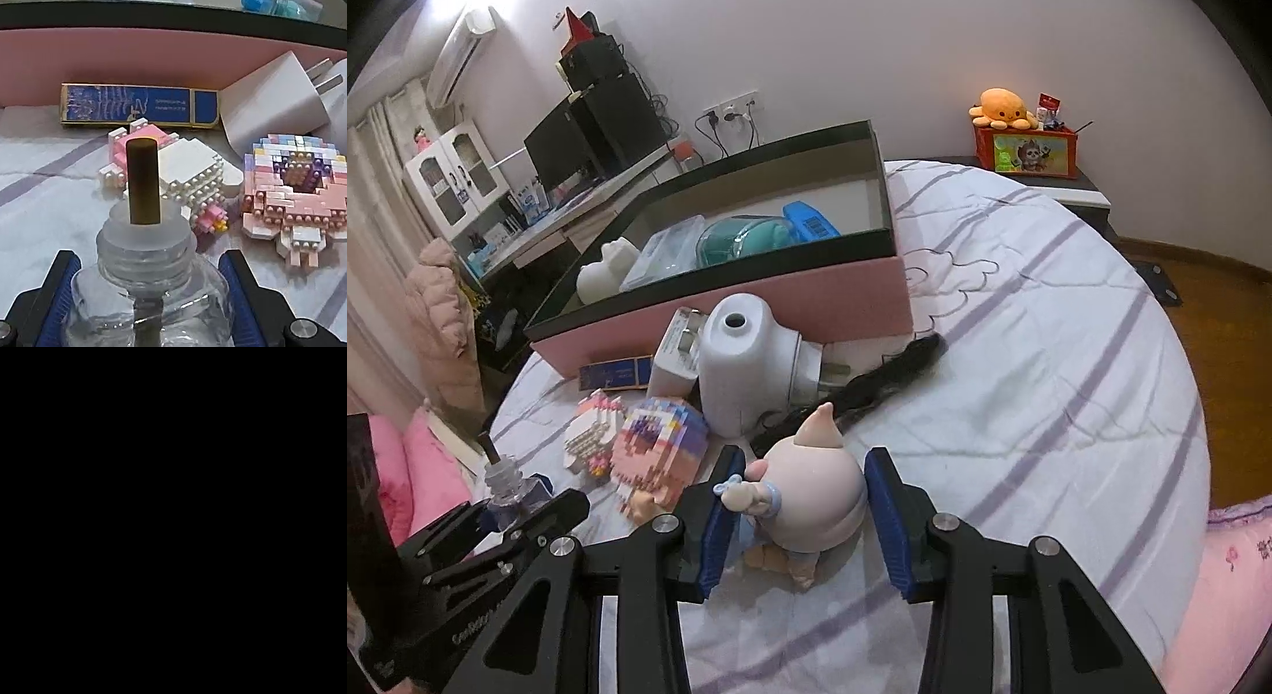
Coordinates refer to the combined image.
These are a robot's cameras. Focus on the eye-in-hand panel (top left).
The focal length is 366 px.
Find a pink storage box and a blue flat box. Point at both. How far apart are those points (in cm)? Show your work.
Pink storage box: pixel (154, 60), depth ≈ 17.4 cm
Blue flat box: pixel (140, 104), depth ≈ 17.4 cm
Offset in the image plane ≈ 2.3 cm
Depth offset = 17.4 - 17.4 = 0.0 cm
Total distance = √(offset in the image plane² + depth offset²) = √(2.3² + 0.0²) = 2.3 cm
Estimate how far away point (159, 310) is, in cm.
8.8
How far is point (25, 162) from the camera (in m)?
0.158
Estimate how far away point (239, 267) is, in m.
0.105
